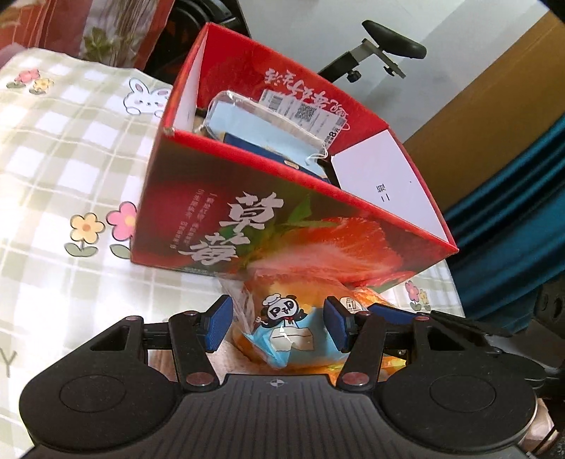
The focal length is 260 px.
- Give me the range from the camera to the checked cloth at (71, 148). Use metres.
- 0.19 m
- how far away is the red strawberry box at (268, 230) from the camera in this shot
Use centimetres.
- 17 cm
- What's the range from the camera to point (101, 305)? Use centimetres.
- 16 cm
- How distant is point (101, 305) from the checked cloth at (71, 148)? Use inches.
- 6 in
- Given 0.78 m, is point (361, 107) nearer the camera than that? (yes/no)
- yes
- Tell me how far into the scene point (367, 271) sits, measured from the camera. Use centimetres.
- 25 cm
